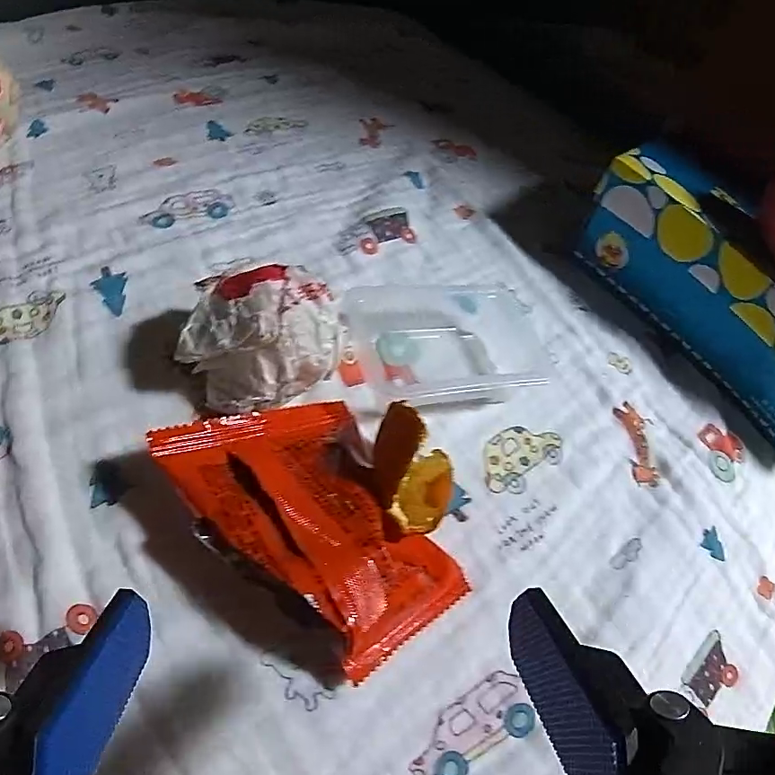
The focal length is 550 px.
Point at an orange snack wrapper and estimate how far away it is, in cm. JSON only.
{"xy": [274, 478], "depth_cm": 17.6}
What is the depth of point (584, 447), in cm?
24.0
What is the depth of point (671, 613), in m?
0.20
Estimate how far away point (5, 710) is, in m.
0.07
